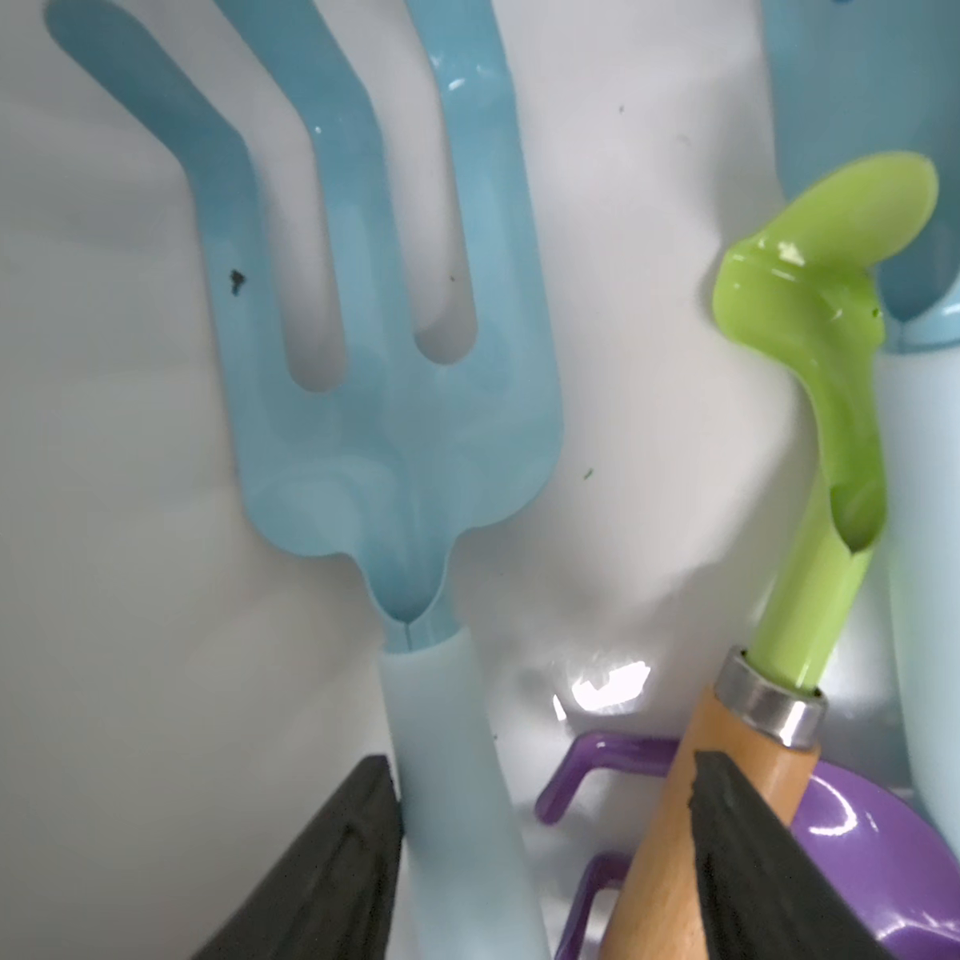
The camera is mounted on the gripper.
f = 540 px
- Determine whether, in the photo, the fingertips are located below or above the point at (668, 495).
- Below
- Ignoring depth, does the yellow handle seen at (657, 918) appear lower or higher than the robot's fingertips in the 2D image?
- Lower
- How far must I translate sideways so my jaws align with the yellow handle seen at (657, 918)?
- Right by 2.1 centimetres
